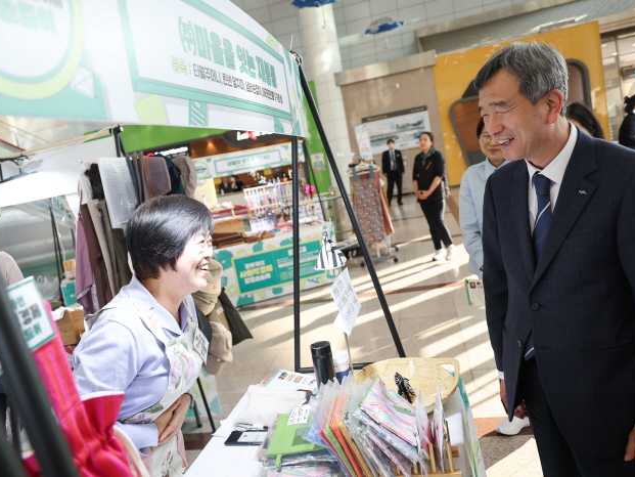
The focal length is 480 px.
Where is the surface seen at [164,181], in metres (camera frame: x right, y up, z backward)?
(-0.95, 0.35, -2.94)

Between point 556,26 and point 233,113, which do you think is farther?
point 556,26

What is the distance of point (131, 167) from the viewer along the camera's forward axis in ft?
9.51

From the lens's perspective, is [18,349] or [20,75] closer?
[18,349]

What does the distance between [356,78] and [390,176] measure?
3035 millimetres

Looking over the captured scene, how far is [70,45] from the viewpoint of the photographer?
30.2 inches

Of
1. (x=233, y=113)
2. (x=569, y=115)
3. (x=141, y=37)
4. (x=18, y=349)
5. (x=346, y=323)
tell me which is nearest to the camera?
(x=18, y=349)

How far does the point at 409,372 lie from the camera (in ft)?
6.08

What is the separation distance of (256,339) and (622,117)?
12247 mm

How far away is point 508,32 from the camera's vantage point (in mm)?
13357

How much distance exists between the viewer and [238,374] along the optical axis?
4174mm

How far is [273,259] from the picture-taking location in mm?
6578

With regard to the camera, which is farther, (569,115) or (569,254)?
(569,115)

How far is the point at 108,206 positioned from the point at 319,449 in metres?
2.01

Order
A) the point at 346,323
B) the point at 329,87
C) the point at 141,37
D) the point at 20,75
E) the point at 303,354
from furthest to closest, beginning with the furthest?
the point at 329,87
the point at 303,354
the point at 346,323
the point at 141,37
the point at 20,75

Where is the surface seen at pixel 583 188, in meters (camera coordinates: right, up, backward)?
(0.74, 0.14, -1.35)

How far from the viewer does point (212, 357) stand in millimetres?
2286

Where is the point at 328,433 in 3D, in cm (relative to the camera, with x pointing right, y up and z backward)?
(3, -48, -119)

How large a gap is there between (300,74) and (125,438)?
2.14m

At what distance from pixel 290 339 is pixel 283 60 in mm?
3241

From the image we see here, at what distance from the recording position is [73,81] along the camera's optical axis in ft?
2.52

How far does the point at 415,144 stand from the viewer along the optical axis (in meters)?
13.8

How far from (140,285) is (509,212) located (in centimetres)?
126
